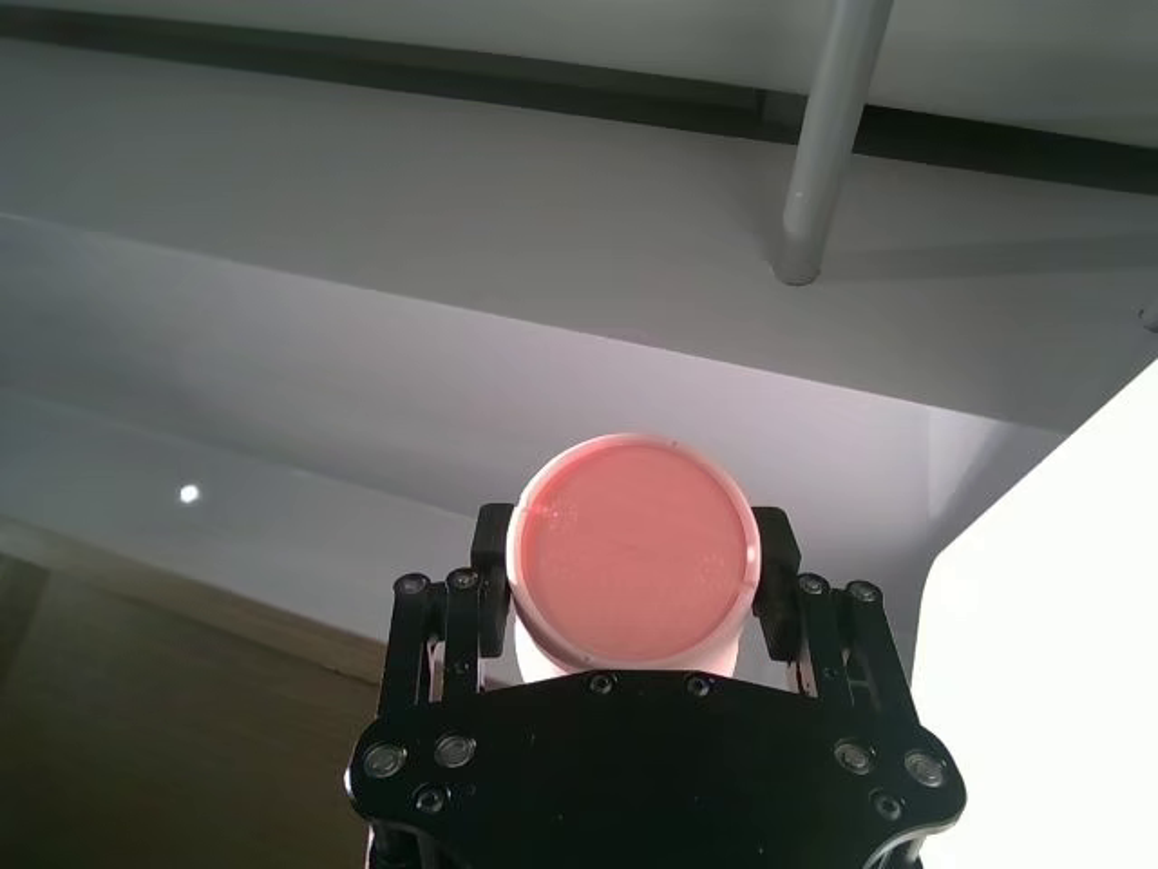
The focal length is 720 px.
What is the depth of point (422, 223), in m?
0.82
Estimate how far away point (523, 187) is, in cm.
85.3
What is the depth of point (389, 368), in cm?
87.5
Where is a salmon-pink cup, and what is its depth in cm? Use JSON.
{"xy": [634, 538], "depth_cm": 15.1}
